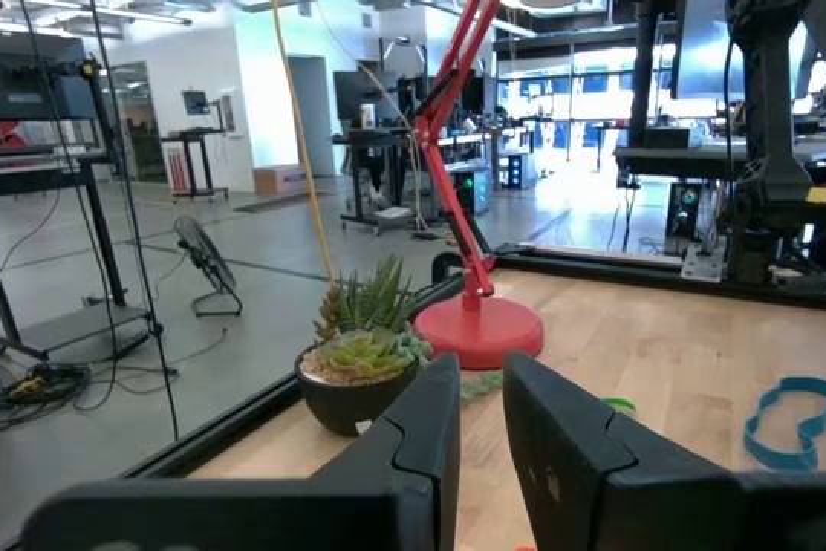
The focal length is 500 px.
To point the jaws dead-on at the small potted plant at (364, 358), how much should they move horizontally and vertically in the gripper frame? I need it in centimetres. 6.3 to the left; 13.1 down
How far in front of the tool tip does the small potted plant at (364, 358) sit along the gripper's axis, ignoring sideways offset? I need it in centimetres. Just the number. 24.0
